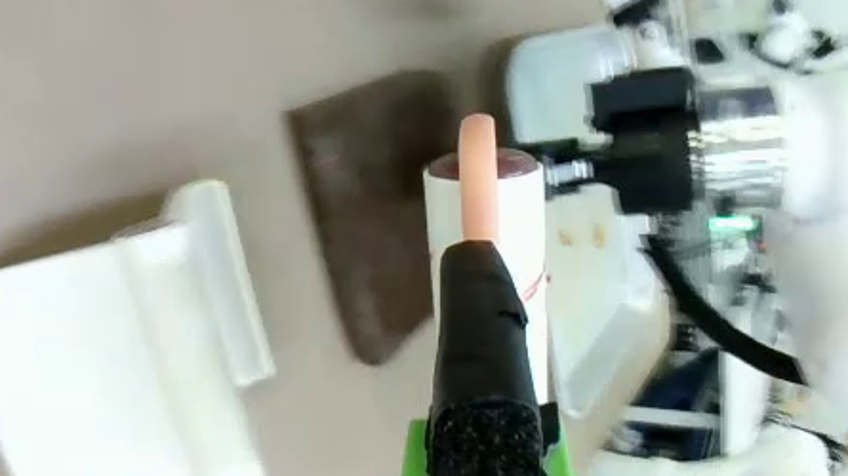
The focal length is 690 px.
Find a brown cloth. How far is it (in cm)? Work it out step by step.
Pixel: (364, 141)
Endpoints: (365, 84), (426, 318)
Apparent size = √((426 - 365)² + (318 - 84)²) = 242 px
Physical size ≈ 16.0 cm
Distance from the camera = focal length × physical size / apparent size = 690 × 16.0 / 242 = 45.6 cm
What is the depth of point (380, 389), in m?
0.446
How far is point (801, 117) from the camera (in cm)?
36.2
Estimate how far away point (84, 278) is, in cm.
23.0
